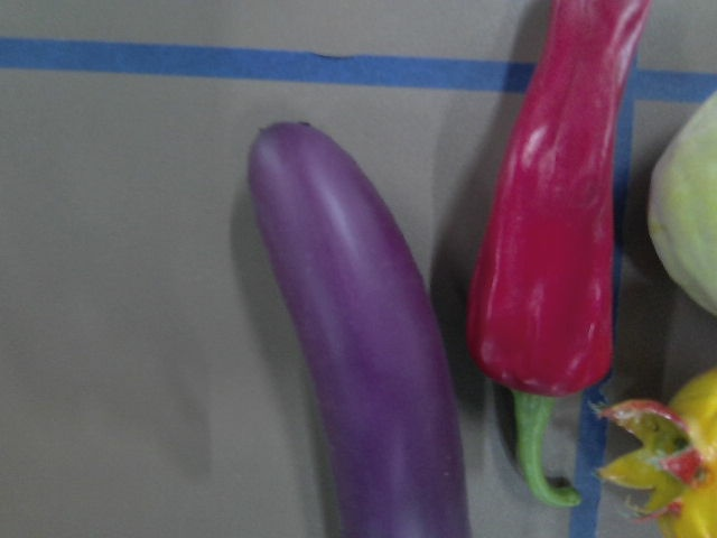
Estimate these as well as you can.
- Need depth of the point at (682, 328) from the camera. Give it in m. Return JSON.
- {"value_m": 0.18}
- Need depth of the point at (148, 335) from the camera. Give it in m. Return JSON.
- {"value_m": 0.18}
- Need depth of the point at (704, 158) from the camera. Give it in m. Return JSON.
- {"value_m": 0.13}
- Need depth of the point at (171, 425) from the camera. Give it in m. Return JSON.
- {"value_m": 0.18}
